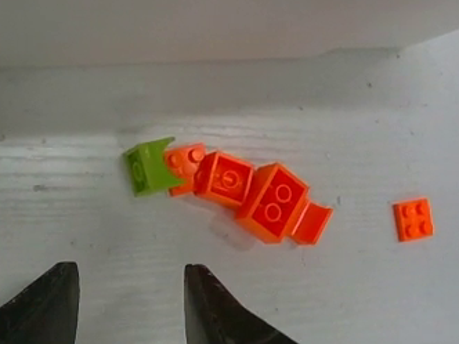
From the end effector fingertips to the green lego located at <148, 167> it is 4.1 centimetres.
